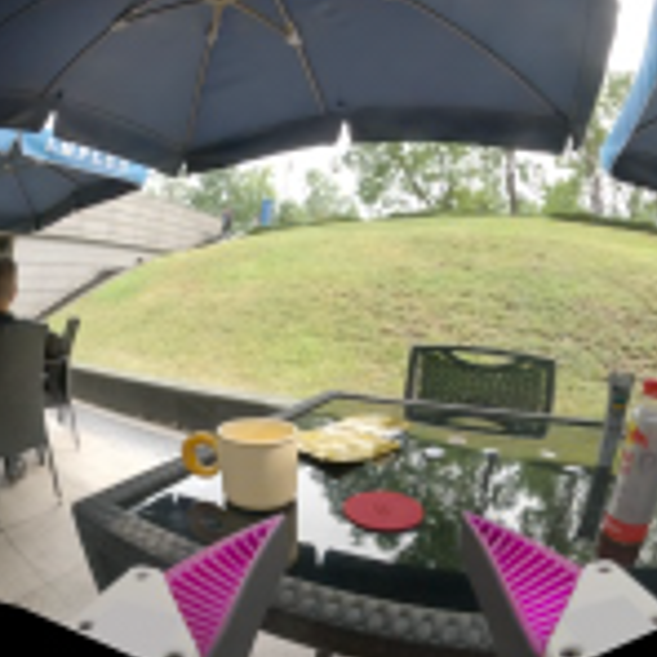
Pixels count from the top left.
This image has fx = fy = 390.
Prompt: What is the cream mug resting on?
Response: The dark glass-topped table

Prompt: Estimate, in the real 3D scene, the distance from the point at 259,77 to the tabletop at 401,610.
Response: 2.28 meters

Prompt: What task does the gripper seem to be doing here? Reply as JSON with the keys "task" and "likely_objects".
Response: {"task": "handling items on an outdoor table, possibly putting the mug on the coaster", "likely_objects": ["mug", "red coaster"]}

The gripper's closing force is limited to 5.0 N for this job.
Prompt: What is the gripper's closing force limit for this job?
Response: The closing force is limited to 5.0 N.

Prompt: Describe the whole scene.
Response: A gripper with two pink-ribbed fingers reaches toward a dark glass-topped table on an outdoor patio, under a large dark umbrella. On the table are a cream mug with a yellow handle, a round red disc, a pale yellow and white item and a bottle-like container with red parts. Behind it are an empty chair, a grassy slope and trees, and a person is sitting off to the left.

